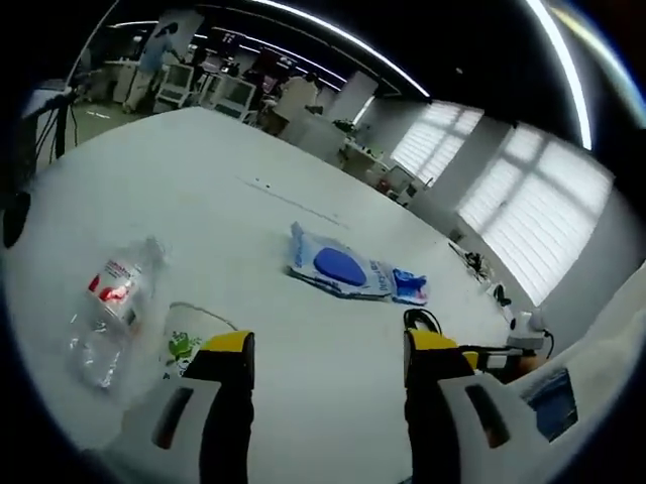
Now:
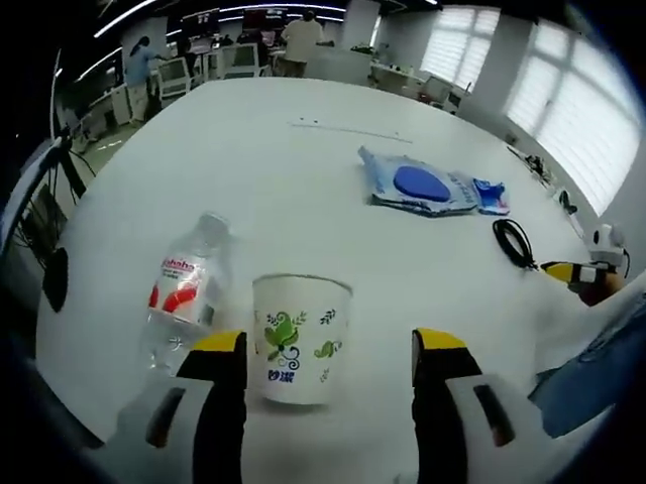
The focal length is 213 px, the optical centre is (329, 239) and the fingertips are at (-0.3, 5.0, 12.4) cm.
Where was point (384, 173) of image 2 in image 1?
[307, 251]
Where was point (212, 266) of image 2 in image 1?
[143, 281]
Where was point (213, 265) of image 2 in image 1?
[144, 280]
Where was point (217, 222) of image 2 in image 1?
[156, 246]
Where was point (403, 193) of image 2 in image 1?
[319, 271]
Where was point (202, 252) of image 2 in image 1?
[139, 266]
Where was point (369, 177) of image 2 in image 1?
[292, 251]
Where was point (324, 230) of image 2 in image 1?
[238, 285]
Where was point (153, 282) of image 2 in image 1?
[96, 272]
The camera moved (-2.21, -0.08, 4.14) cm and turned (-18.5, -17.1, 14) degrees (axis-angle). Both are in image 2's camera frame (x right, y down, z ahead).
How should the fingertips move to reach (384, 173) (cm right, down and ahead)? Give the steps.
In image 1: (307, 251)
Lens distortion: too large to triangulate
Depth by eye ≈ 30.7 cm
Right of the camera ≈ 8.3 cm
Down from the camera ≈ -9.9 cm
From the fingertips = (right, down, depth) − fingertips = (8.3, -9.9, 30.7) − (-0.3, 5.0, 12.4) = (8.6, -14.9, 18.3) cm
Between the fingers? no
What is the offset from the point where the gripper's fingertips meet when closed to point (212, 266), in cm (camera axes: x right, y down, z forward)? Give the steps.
In image 1: (143, 281)
Lens distortion: too large to triangulate
Depth by eye ≈ 14.0 cm
Right of the camera ≈ -8.7 cm
Down from the camera ≈ 2.0 cm
From the fingertips = (right, down, depth) − fingertips = (-8.7, 2.0, 14.0) − (-0.3, 5.0, 12.4) = (-8.4, -3.0, 1.6) cm
Between the fingers? no
